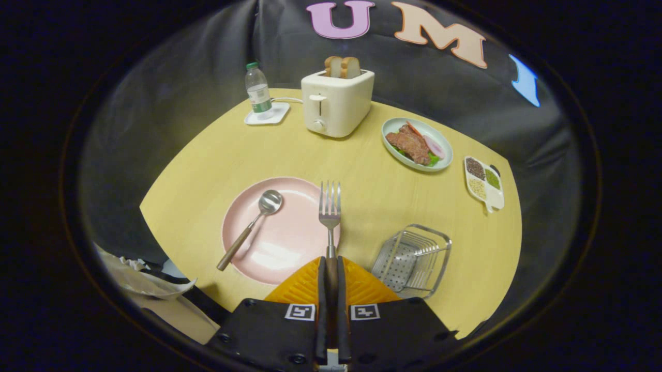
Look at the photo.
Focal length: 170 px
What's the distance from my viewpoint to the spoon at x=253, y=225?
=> 270 mm
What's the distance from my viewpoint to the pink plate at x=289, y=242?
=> 276 mm
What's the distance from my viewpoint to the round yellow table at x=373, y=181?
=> 354 mm
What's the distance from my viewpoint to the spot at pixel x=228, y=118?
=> 497 mm
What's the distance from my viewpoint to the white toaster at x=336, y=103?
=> 310 mm
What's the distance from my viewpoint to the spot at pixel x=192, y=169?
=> 369 mm
